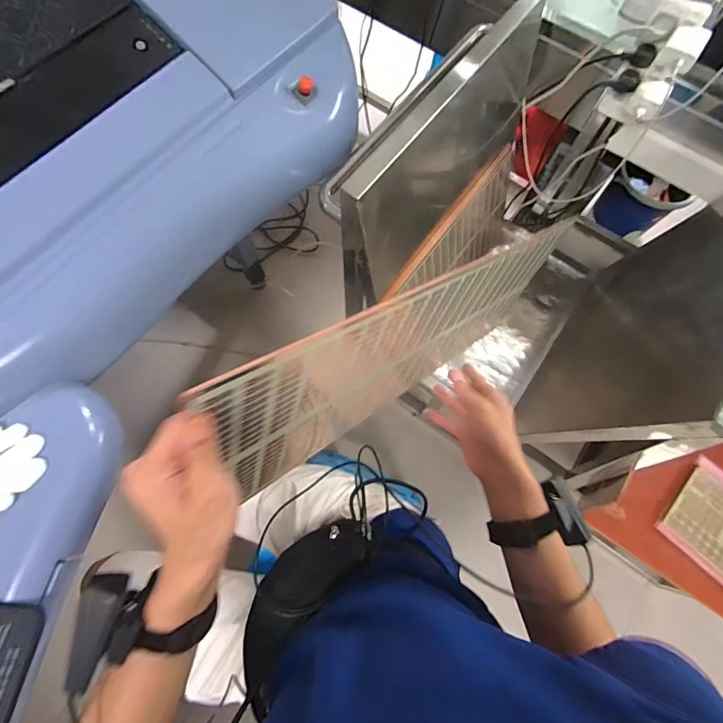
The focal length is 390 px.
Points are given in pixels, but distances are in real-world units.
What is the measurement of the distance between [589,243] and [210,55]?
54.87 inches

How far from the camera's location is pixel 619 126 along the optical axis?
749 mm

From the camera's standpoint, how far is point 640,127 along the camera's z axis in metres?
0.706

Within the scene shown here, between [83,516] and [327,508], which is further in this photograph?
[327,508]

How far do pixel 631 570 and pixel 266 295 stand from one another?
136.2 cm

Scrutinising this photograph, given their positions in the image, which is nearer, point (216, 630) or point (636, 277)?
point (216, 630)

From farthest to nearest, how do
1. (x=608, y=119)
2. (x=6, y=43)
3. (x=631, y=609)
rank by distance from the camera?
(x=631, y=609) → (x=608, y=119) → (x=6, y=43)

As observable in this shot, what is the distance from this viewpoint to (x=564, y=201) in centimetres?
96.5

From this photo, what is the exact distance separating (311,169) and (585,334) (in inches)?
27.59

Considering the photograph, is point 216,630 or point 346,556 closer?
point 346,556

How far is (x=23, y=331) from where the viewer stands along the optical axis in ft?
1.476

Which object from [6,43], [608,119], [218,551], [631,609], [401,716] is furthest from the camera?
[631,609]

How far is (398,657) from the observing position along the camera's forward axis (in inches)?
11.53

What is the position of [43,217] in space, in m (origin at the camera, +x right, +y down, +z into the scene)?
(-0.343, -0.156, 0.432)

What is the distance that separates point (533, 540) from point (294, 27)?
0.700 m

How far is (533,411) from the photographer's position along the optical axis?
923mm

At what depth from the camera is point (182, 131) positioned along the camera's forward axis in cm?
48.5

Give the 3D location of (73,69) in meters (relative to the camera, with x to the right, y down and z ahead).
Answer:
(-0.325, -0.331, 0.449)

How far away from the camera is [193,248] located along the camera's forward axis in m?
0.533

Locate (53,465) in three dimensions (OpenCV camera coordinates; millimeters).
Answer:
(-334, 112, 438)

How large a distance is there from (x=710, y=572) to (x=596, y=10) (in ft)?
3.734

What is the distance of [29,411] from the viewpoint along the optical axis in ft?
1.512

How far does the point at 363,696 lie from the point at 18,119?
24.80 inches
